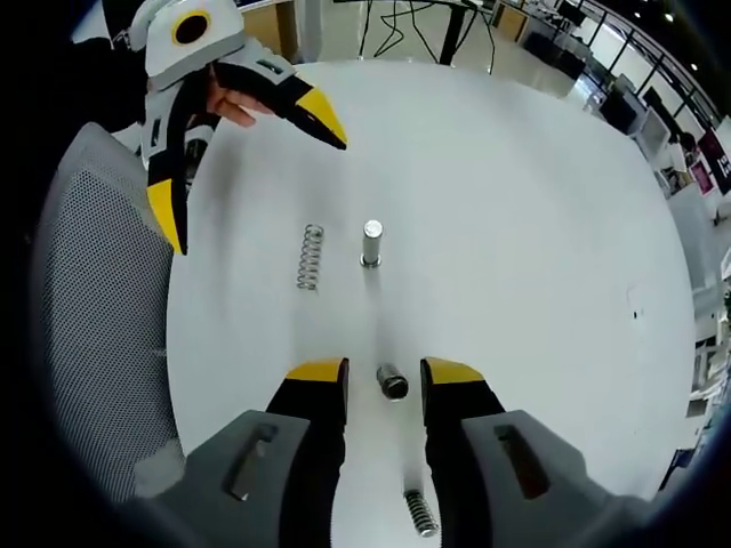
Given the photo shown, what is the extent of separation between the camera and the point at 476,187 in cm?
24.4

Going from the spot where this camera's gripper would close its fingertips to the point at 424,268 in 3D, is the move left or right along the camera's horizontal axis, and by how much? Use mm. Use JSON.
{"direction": "right", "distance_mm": 38}

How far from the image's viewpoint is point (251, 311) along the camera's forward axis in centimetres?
18.0

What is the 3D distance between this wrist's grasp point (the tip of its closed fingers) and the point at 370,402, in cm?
5.6

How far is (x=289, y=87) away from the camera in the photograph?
13.4 centimetres

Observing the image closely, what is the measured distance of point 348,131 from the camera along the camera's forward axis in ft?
0.852

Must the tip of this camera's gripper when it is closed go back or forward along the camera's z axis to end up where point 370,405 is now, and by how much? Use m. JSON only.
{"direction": "forward", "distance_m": 0.035}

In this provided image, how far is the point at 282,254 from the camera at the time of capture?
200 millimetres

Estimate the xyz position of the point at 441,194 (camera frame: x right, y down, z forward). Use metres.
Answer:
(0.068, -0.071, 0.235)

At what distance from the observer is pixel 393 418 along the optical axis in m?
0.157

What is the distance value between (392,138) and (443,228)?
129 mm

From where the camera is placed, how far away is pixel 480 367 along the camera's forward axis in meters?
0.175

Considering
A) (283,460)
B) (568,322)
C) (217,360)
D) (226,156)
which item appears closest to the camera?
(283,460)

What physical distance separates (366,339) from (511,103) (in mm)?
463

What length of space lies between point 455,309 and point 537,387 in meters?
0.118

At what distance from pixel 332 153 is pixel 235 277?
164mm

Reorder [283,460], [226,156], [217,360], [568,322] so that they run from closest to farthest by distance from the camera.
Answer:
[283,460] → [217,360] → [568,322] → [226,156]

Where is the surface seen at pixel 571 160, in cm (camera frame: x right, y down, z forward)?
(34.5, -18.1, 29.0)

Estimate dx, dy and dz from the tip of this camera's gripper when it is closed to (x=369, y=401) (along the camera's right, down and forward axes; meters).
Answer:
(-0.008, 0.042, 0.036)

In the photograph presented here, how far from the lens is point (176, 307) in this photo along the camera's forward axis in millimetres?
172

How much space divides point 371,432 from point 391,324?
0.289ft

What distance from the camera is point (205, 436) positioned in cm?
13.1

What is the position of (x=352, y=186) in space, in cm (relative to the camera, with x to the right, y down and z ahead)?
(-2.2, -7.6, 22.9)

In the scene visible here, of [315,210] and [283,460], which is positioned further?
[315,210]

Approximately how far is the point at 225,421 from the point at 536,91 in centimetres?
77.1

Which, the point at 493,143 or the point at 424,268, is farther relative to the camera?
the point at 493,143

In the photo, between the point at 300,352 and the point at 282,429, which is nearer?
the point at 282,429
